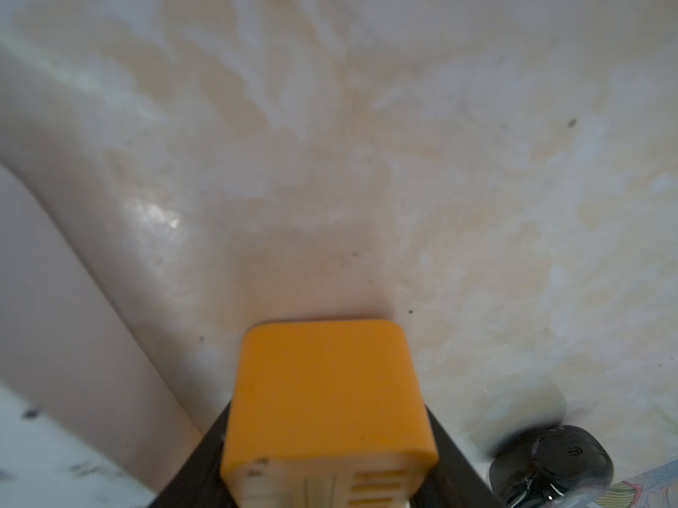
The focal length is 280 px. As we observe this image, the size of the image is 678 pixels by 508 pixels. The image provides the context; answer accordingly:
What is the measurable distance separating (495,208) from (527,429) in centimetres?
17.9

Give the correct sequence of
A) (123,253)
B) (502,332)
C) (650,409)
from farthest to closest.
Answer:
(650,409)
(502,332)
(123,253)

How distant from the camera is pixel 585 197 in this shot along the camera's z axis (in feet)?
0.246

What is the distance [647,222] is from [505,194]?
0.171ft

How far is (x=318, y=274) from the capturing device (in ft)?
0.239

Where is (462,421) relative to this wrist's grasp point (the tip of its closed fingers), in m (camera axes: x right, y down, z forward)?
(0.068, 0.034, 0.058)

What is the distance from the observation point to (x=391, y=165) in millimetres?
59

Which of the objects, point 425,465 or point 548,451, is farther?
point 548,451

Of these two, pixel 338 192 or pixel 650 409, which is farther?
pixel 650 409

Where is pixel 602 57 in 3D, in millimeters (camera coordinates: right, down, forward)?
(49, -34, 54)

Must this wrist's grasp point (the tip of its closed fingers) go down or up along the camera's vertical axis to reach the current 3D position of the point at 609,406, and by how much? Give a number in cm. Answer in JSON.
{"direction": "down", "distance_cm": 4.1}

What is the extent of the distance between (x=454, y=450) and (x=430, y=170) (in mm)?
63

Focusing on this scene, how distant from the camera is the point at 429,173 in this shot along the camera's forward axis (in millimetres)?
62

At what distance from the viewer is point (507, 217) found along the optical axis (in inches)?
2.91

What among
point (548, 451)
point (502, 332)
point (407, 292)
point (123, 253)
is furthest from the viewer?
point (548, 451)

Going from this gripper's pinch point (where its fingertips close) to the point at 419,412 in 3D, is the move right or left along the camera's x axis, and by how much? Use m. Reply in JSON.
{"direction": "right", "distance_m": 0.022}

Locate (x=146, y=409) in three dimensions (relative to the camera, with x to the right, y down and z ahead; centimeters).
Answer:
(-5.4, 4.0, 7.8)

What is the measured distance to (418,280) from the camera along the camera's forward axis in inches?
3.21

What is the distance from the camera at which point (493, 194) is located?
69 mm

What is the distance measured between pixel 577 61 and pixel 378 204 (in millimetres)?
43

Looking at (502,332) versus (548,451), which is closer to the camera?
(502,332)

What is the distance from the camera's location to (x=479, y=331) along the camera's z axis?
0.340ft

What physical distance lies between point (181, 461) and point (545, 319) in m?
0.135

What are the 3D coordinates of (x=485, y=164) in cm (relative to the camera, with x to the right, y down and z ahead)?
(3.2, -1.8, 6.3)

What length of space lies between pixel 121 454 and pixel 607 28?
12.9cm

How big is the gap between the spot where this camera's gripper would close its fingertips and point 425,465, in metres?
0.039

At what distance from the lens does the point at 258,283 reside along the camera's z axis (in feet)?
0.233
